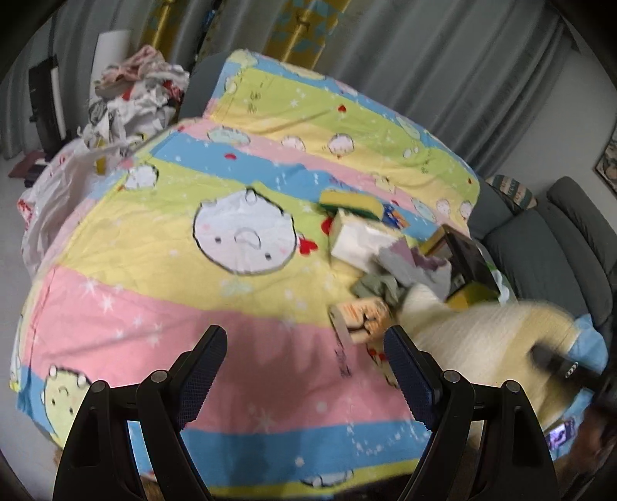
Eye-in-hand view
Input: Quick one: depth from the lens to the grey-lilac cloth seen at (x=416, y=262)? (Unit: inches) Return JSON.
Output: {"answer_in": 12.6}
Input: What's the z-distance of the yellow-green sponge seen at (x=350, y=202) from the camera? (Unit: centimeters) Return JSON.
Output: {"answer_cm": 33.6}
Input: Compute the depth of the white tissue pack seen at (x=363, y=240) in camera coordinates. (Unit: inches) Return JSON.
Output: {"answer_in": 11.9}
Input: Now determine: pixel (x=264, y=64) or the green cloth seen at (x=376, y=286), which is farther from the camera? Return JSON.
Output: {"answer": "pixel (x=264, y=64)"}
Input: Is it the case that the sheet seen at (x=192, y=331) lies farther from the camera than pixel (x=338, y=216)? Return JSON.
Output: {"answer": false}
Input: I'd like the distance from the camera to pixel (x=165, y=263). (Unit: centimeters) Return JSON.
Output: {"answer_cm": 22.3}
